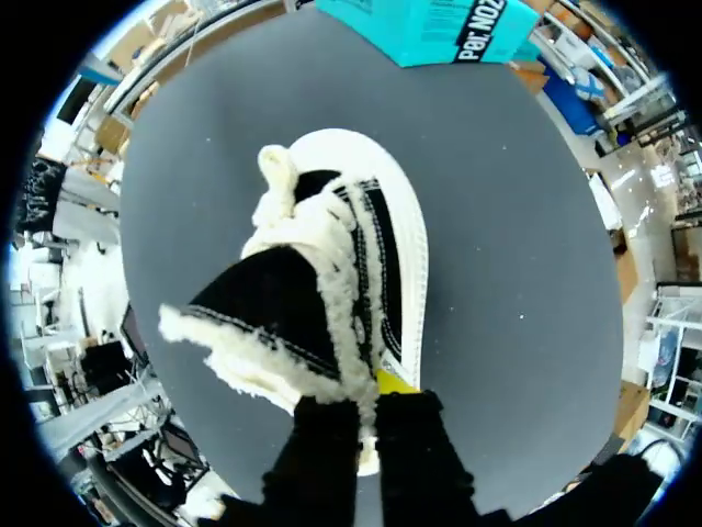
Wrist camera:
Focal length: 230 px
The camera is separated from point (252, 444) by 0.196 m.
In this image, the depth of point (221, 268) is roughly 0.198 m.
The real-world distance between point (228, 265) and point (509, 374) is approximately 0.309 m.
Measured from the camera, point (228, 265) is 0.198 m away.
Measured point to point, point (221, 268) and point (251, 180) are 0.095 m apart.
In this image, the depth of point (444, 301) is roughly 0.196 m.
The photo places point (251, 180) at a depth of 0.199 m.
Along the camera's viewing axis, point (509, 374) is 0.194 m out.
